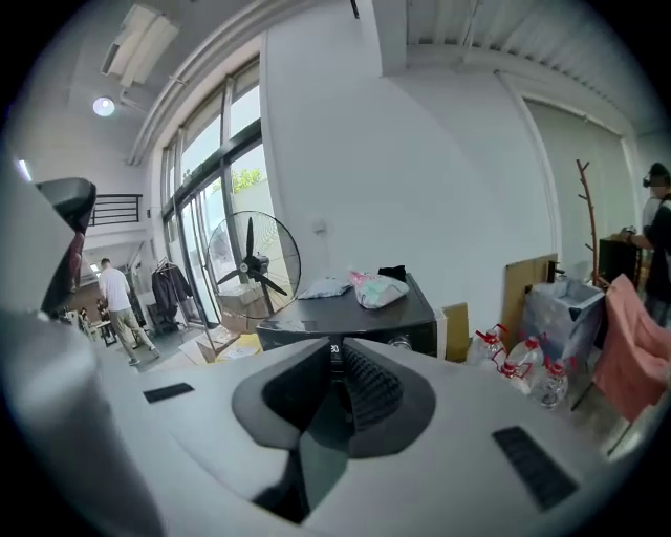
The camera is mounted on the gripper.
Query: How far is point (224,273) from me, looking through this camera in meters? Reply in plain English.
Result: The depth is 2.236 meters.
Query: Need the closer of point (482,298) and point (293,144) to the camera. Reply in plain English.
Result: I'd say point (482,298).
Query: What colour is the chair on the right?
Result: The chair on the right is pink.
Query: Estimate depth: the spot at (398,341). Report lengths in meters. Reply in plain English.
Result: 0.371 meters from the camera.
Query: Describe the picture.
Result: A wide fisheye view past a gripper shows a bright white room with tall windows, a black fan, packages on a dark surface, clear plastic bottles on the floor, and people on both sides.
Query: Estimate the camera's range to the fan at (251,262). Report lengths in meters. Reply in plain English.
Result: Approximately 1.099 meters.
